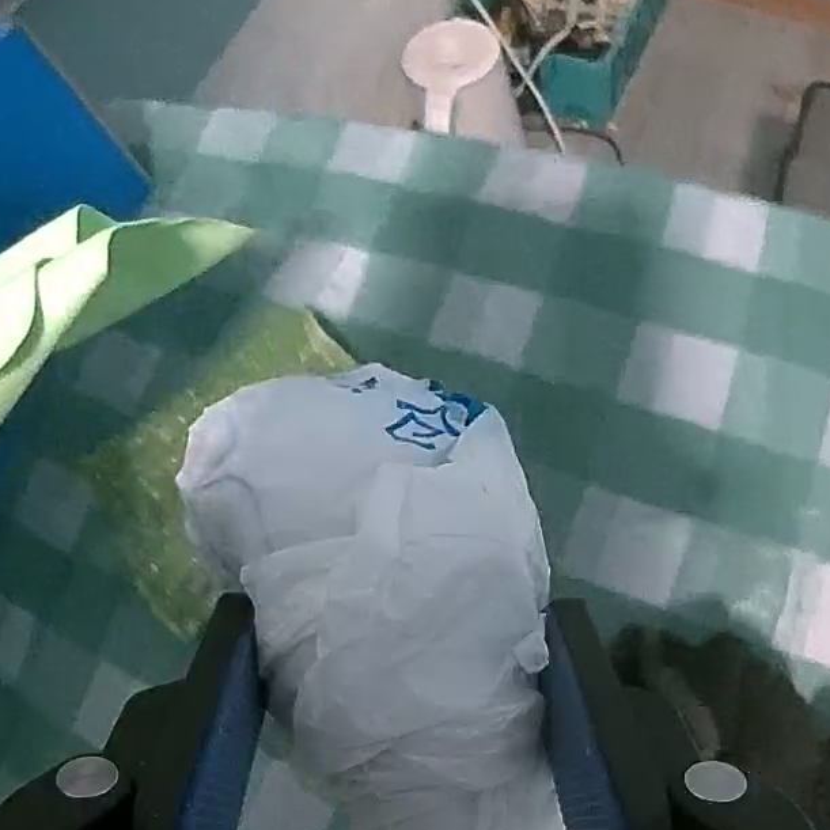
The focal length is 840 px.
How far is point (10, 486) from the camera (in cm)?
31.7
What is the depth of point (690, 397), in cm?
25.9
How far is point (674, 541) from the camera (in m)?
0.243
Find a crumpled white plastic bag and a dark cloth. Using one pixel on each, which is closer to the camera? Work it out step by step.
Crumpled white plastic bag: at (381, 567), depth: about 10.2 cm
Dark cloth: at (760, 713), depth: about 18.9 cm
Compare the depths: 10.2 < 18.9
Answer: crumpled white plastic bag
